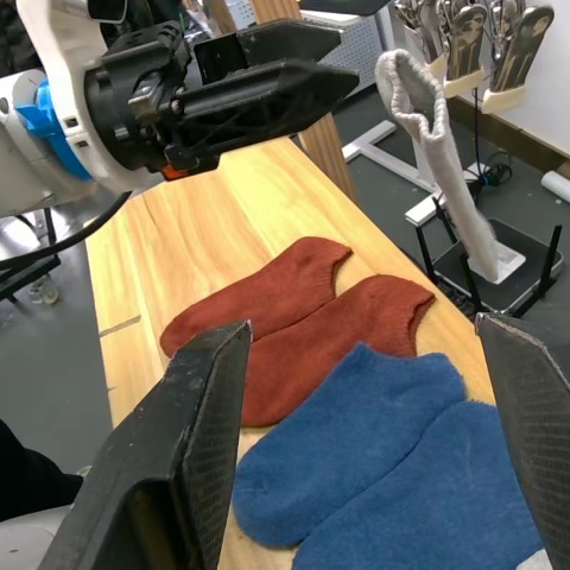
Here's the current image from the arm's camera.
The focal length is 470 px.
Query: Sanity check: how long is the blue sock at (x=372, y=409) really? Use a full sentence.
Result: The physical length of the blue sock at (x=372, y=409) comes to roughly 16.8 cm.
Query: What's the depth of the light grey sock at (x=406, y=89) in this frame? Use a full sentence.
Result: The camera's distance to the light grey sock at (x=406, y=89) comes out to 26.0 cm.
